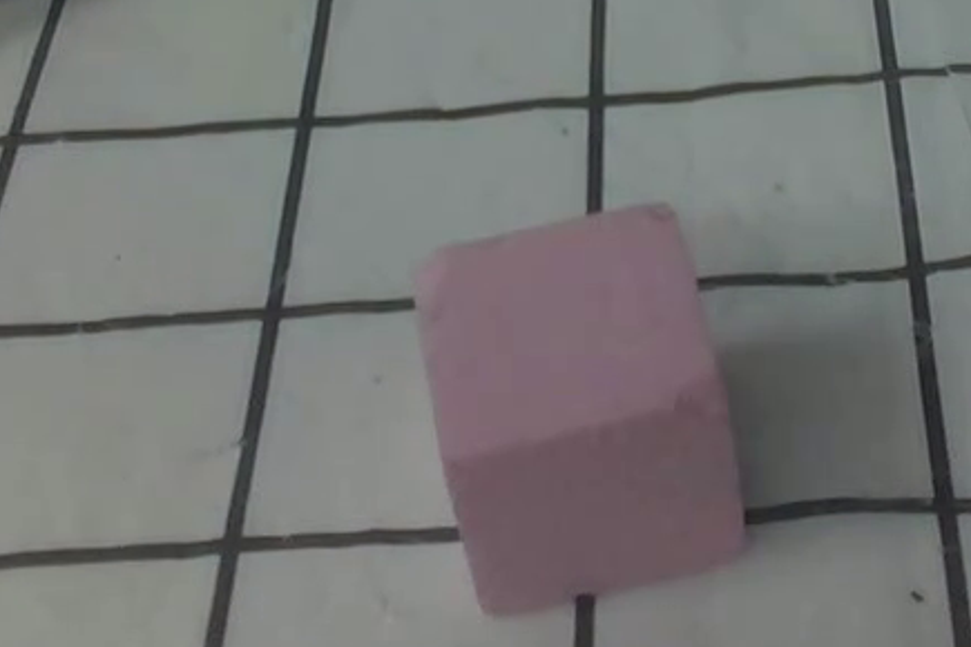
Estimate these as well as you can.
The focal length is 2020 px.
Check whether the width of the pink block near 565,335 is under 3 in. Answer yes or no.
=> yes
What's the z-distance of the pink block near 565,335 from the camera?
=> I'd say 247 mm.
